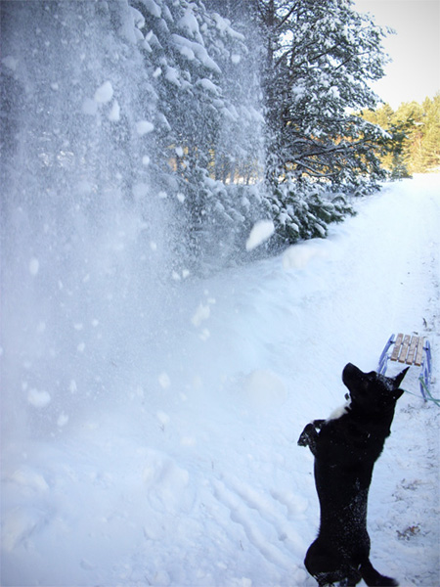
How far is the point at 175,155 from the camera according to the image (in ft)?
20.1

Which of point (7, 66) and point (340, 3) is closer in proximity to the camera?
point (7, 66)

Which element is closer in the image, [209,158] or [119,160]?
[119,160]

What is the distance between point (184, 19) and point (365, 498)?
6333 mm

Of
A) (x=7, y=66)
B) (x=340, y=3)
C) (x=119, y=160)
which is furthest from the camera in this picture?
(x=340, y=3)

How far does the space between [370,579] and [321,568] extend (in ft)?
1.20

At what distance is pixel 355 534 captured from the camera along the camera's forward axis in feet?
8.22

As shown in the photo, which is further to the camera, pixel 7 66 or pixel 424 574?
pixel 7 66

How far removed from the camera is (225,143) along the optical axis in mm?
6723

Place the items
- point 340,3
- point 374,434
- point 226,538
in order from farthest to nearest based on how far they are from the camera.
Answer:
1. point 340,3
2. point 226,538
3. point 374,434

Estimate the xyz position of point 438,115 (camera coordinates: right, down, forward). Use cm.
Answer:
(3316, -2692, 5053)

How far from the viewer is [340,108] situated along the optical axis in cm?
977

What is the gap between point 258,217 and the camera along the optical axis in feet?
26.6

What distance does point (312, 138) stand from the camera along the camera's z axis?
11094mm

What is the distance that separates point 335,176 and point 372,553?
1093 centimetres

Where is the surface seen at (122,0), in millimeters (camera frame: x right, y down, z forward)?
(-1229, -3699, 4207)

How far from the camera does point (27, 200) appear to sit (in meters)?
4.40

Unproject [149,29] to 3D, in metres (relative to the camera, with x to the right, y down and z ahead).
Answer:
(-1.06, -3.96, 5.00)

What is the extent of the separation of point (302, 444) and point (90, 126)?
4836mm

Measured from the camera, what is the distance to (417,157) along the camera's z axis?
54.2 meters

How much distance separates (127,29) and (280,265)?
6512mm

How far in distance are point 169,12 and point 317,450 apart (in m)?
5.98

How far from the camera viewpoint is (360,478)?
250 cm
